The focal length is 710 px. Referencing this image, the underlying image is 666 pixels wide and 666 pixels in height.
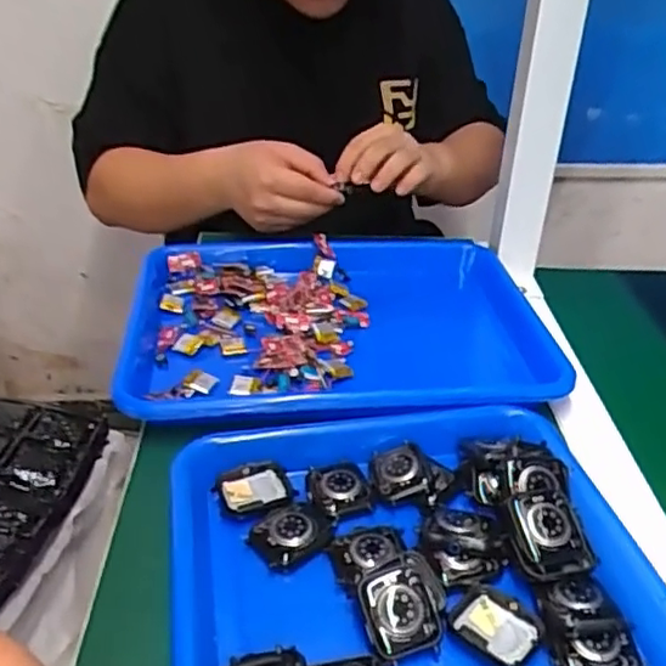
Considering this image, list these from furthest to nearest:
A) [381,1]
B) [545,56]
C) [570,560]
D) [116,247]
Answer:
[116,247] > [381,1] > [545,56] > [570,560]

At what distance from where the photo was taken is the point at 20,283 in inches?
54.58

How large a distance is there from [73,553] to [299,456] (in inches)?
10.52

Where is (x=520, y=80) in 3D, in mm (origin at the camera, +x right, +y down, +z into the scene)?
(169, -226, 639)

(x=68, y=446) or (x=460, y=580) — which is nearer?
(x=460, y=580)

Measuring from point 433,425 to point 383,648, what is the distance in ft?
0.536

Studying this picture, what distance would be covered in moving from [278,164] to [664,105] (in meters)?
0.826

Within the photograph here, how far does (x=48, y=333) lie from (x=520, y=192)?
108.0 cm

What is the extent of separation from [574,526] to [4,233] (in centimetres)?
124.5

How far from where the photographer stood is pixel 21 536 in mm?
542

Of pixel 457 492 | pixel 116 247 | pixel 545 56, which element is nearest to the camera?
pixel 457 492

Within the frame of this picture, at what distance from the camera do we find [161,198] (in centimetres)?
80.3

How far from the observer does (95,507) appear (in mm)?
641

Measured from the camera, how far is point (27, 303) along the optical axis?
4.597 feet

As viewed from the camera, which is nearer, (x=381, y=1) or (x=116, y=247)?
(x=381, y=1)

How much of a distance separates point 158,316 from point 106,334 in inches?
33.70

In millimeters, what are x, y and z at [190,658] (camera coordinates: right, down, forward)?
(-69, 157, 344)

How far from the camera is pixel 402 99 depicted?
0.907 meters

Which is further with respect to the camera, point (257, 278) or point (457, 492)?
point (257, 278)

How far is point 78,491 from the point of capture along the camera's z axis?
23.80 inches

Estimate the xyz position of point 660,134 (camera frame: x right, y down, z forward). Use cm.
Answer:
(58.7, -35.6, 127.7)

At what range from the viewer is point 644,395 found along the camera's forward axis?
818 mm

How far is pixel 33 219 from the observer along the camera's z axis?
132.2 cm
